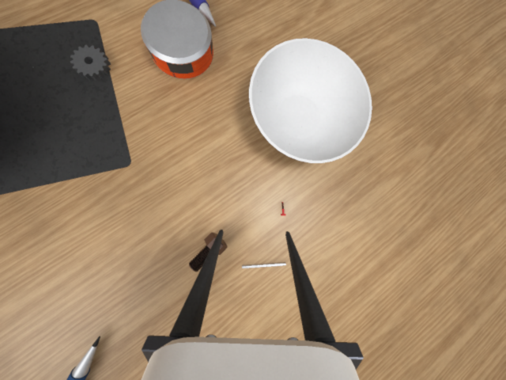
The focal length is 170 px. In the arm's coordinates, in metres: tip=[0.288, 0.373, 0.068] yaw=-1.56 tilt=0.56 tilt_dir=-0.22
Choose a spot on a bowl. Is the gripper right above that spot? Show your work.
Bowl: at (310, 100)
Spot straight below the gripper: (246, 222)
Offset right in the image ≈ 0.093 m
Offset up in the image ≈ 0.184 m
Image right, in the arm's axes = (cos(yaw), sin(yaw)) = (cos(-1.56), sin(-1.56)) = (0.011, -1.000)
Image up, in the arm's axes = (-sin(yaw), cos(yaw)) = (1.000, 0.011)
Move = offset right × image right + offset up × image up = 0.093 × (0.011, -1.000) + 0.184 × (1.000, 0.011) = (0.185, -0.091) m
Target = tip + move = (0.288, 0.373) + (0.185, -0.091) = (0.473, 0.282) m
Distance to move = √(0.185² + (-0.091)²) = 0.206 m
Lined up (within 0.02 m)? 0.206 ≥ 0.02, so no
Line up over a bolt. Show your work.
Bolt: at (202, 255)
Spot straight below the gripper: (246, 222)
Offset right in the image ≈ -0.055 m
Offset up in the image ≈ -0.038 m
Image right, in the arm's axes = (cos(yaw), sin(yaw)) = (cos(-1.56), sin(-1.56)) = (0.011, -1.000)
Image up, in the arm's axes = (-sin(yaw), cos(yaw)) = (1.000, 0.011)
Move = offset right × image right + offset up × image up = -0.055 × (0.011, -1.000) + (-0.038) × (1.000, 0.011) = (-0.039, 0.055) m
Target = tip + move = (0.288, 0.373) + (-0.039, 0.055) = (0.249, 0.428) m
Distance to move = √((-0.039)² + 0.055²) = 0.067 m
Lined up to begin with (within 0.02 m)? 0.067 ≥ 0.02, so no
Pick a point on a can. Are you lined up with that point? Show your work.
Can: at (178, 39)
Spot straight below the gripper: (246, 222)
Offset right in the image ≈ -0.093 m
Offset up in the image ≈ 0.227 m
Image right, in the arm's axes = (cos(yaw), sin(yaw)) = (cos(-1.56), sin(-1.56)) = (0.011, -1.000)
Image up, in the arm's axes = (-sin(yaw), cos(yaw)) = (1.000, 0.011)
Move = offset right × image right + offset up × image up = -0.093 × (0.011, -1.000) + 0.227 × (1.000, 0.011) = (0.226, 0.095) m
Target = tip + move = (0.288, 0.373) + (0.226, 0.095) = (0.514, 0.468) m
Distance to move = √(0.226² + 0.095²) = 0.245 m
Lined up (within 0.02 m)? 0.245 ≥ 0.02, so no
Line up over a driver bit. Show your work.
Driver bit: at (263, 265)
Spot straight below the gripper: (246, 222)
Offset right in the image ≈ 0.024 m
Offset up in the image ≈ -0.057 m
Image right, in the arm's axes = (cos(yaw), sin(yaw)) = (cos(-1.56), sin(-1.56)) = (0.011, -1.000)
Image up, in the arm's axes = (-sin(yaw), cos(yaw)) = (1.000, 0.011)
Move = offset right × image right + offset up × image up = 0.024 × (0.011, -1.000) + (-0.057) × (1.000, 0.011) = (-0.057, -0.025) m
Target = tip + move = (0.288, 0.373) + (-0.057, -0.025) = (0.231, 0.348) m
Distance to move = √((-0.057)² + (-0.025)²) = 0.062 m
Lined up to begin with (within 0.02 m)? 0.062 ≥ 0.02, so no
